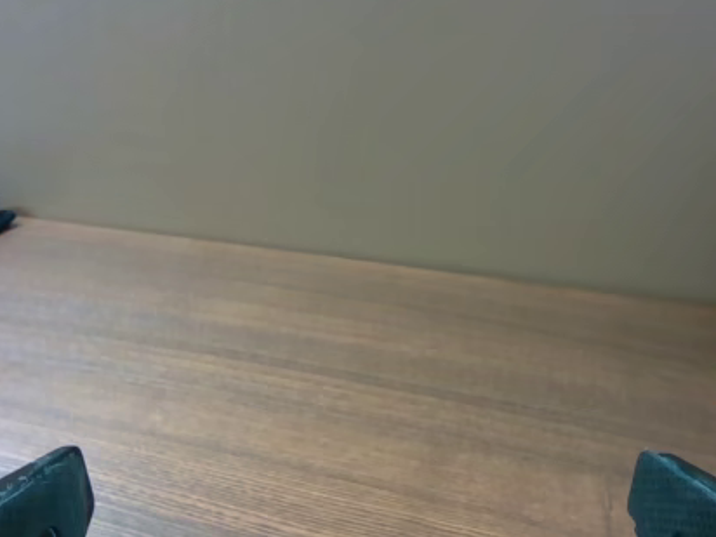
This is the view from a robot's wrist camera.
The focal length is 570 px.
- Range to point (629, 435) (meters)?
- Approximately 0.386 m
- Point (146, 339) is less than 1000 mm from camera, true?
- Yes
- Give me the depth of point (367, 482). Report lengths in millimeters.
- Approximately 343 mm
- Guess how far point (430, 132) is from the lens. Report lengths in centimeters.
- Approximately 56.4 cm
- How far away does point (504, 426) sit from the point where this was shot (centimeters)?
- Approximately 39.1 cm
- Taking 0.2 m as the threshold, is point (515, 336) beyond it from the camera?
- Yes
